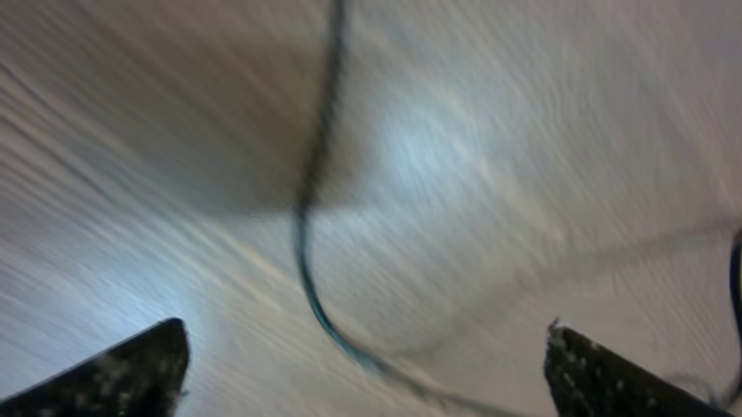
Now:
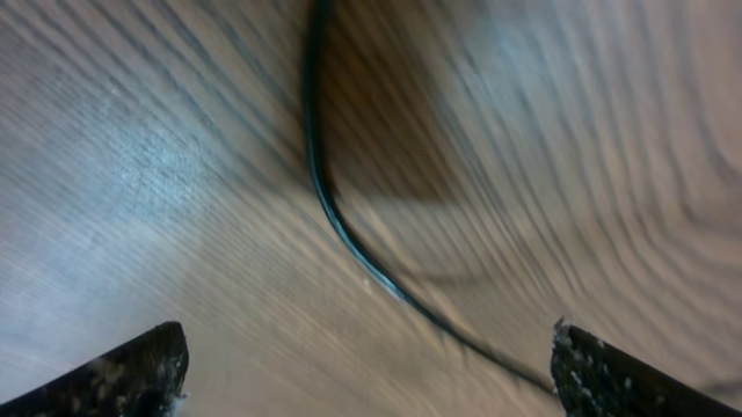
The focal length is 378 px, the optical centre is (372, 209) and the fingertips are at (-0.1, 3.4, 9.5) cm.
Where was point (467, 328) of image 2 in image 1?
[441, 386]
